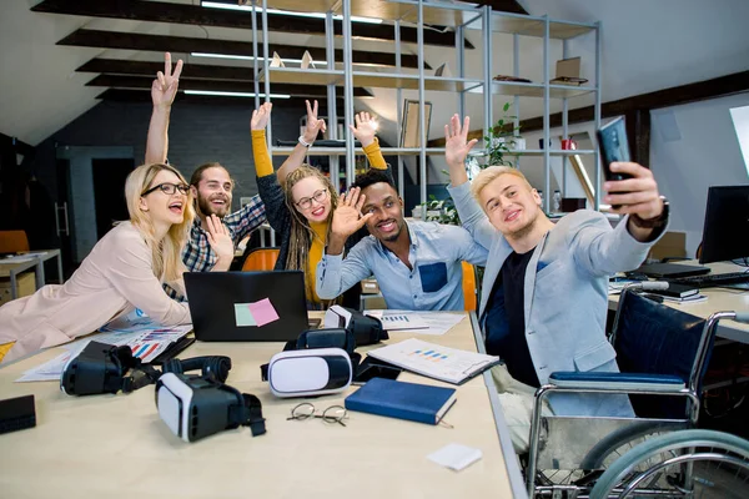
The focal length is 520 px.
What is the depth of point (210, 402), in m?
1.076
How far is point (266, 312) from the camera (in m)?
1.725
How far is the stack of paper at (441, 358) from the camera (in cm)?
149.5
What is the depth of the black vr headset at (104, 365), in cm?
130.7
